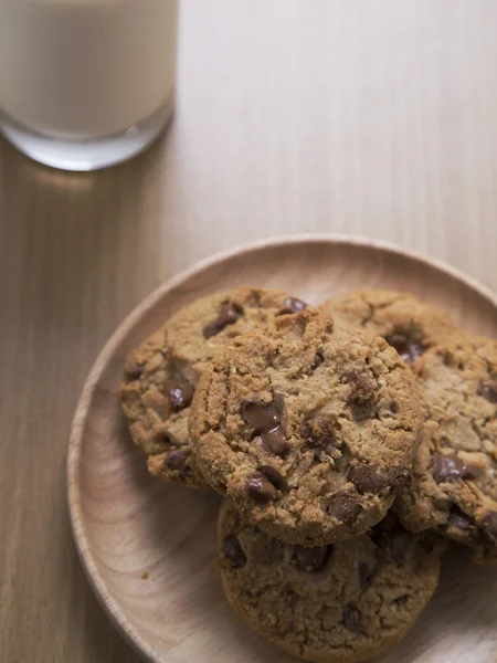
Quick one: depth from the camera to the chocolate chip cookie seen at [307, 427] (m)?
0.377 m.
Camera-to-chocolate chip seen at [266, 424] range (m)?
0.379 m.
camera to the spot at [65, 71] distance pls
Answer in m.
0.426 m.
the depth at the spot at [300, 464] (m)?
0.374 m.
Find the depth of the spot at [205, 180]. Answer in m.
0.485 m.
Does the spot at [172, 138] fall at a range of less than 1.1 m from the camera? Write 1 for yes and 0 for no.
1
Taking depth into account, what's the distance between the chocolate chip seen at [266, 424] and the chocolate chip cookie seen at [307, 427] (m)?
0.012 m.
